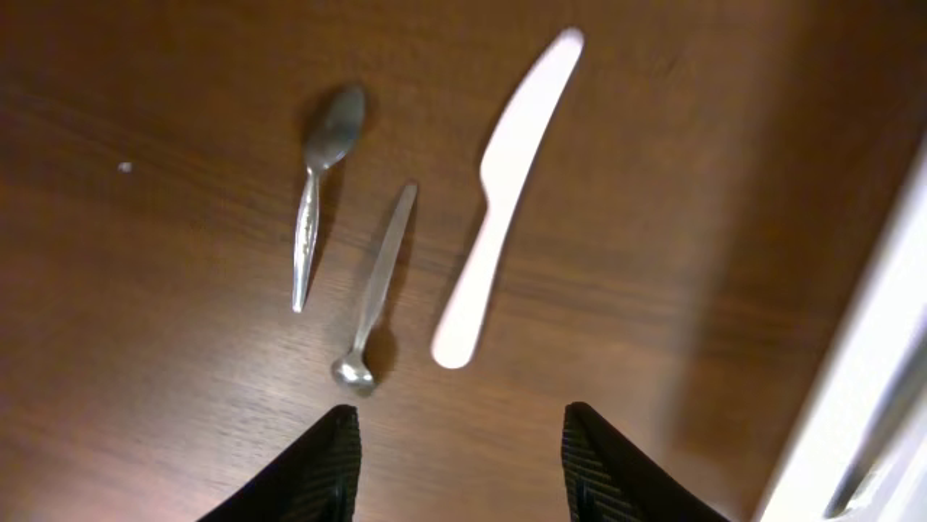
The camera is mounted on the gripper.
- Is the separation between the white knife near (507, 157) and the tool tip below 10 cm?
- no
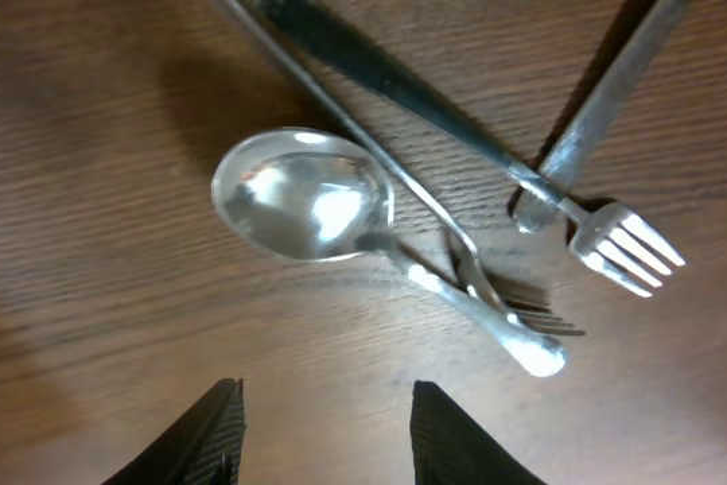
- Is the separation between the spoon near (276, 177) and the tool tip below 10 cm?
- yes
